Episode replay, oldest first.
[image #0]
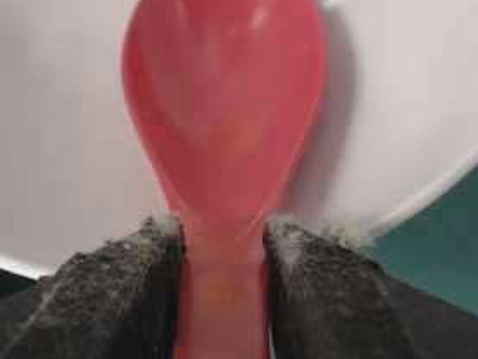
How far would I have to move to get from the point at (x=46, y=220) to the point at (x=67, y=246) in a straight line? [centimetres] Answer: 0.7
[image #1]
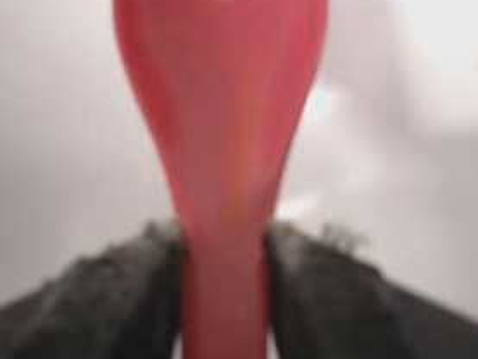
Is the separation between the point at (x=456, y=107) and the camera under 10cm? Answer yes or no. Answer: No.
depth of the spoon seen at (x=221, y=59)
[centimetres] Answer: 17.8
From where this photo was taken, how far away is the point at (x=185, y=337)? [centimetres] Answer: 15.8
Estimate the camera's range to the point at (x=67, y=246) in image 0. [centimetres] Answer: 20.4
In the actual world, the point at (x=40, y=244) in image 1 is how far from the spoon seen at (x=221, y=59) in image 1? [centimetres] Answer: 7.3
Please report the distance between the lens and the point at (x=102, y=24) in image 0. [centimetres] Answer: 23.8
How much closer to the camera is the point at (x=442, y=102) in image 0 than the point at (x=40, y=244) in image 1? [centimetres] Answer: 3.2
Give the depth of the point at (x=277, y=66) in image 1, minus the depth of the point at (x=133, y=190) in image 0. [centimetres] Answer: -3.9
